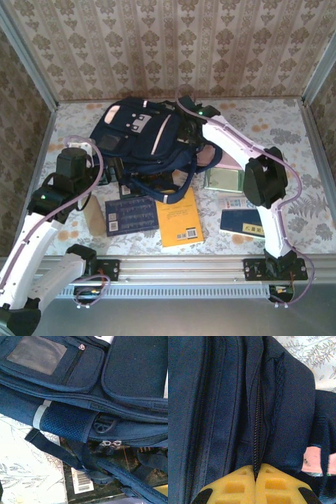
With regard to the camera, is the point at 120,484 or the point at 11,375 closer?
the point at 11,375

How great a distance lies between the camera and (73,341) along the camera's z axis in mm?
344

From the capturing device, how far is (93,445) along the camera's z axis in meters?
0.323

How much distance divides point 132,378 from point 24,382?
0.543 feet

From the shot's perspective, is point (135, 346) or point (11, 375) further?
point (135, 346)

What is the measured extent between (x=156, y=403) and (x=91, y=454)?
124 mm

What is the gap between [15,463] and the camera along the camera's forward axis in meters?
0.319

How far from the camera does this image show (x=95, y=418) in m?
0.301

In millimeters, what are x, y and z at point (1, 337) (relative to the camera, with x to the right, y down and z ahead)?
(-124, -124, 302)

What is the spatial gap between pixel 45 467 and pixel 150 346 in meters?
0.272

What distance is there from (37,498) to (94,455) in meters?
0.103

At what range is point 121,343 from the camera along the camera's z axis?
1.162 feet

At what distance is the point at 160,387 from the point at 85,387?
0.371 ft

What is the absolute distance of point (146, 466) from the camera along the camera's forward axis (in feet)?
1.087

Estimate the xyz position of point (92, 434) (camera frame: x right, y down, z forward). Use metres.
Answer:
(0.013, 0.021, 0.292)

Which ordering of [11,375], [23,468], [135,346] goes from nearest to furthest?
[11,375], [23,468], [135,346]

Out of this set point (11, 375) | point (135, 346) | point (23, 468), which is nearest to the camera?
point (11, 375)

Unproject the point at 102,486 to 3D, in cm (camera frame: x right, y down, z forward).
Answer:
(2.8, 10.1, 31.6)

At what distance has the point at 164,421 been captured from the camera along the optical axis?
0.942 ft

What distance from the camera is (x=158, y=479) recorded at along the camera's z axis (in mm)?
334

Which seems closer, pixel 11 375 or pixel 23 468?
pixel 11 375

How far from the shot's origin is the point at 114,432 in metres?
0.292

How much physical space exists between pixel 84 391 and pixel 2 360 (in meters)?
0.125
